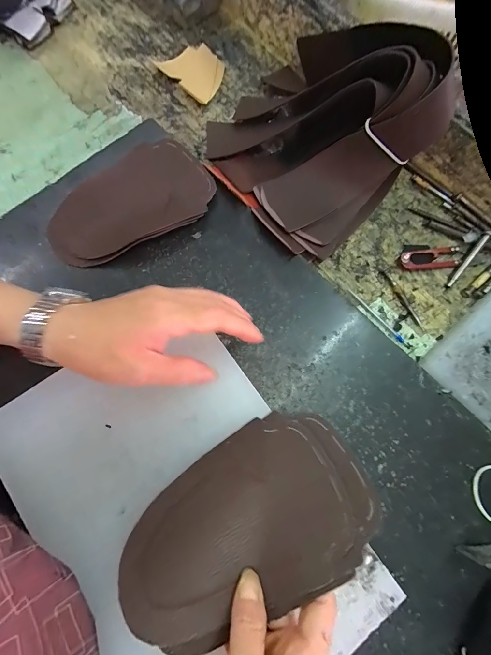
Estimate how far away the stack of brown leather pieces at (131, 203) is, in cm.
31.7
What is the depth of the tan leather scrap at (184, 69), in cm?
40.9
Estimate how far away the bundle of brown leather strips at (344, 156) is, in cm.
31.6
